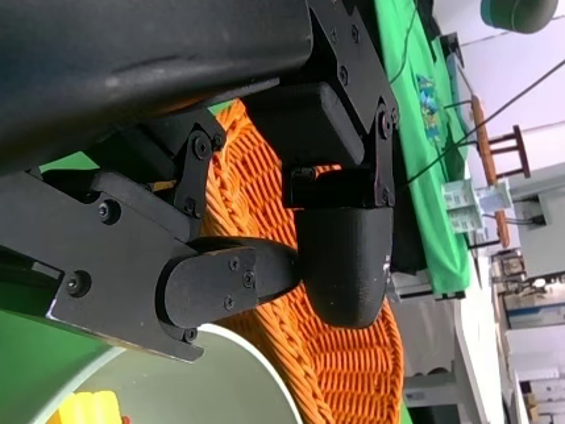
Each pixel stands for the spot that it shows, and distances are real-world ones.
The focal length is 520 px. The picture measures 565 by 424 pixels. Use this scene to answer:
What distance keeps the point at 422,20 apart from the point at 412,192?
415 mm

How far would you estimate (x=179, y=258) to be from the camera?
0.344 ft

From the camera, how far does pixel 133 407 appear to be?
24.3 centimetres

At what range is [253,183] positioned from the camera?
1.383 ft

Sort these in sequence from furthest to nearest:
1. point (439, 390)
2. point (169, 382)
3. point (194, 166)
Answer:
1. point (439, 390)
2. point (169, 382)
3. point (194, 166)

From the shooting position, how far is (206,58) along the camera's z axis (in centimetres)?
7.5

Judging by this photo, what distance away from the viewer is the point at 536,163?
6.525ft

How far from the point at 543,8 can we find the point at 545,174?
50.3cm

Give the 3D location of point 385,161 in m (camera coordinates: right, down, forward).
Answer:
(0.030, -0.015, 0.151)

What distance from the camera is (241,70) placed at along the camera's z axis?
0.267 feet

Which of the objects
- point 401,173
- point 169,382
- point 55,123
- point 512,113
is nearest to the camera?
point 55,123

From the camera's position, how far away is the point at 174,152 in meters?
0.124

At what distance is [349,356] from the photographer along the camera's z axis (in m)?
0.460

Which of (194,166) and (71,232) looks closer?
(71,232)

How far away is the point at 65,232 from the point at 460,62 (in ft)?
5.951

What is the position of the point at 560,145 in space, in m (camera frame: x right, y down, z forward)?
(1.072, -0.257, 1.914)

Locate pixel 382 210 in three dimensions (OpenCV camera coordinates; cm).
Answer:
(2.9, -0.1, 14.9)

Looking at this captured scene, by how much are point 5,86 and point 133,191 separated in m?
0.041

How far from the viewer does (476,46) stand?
5.815ft

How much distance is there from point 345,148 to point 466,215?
2.903 feet

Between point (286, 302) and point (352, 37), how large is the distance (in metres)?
0.335

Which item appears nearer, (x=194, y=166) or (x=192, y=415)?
(x=194, y=166)

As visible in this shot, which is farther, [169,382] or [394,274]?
[394,274]
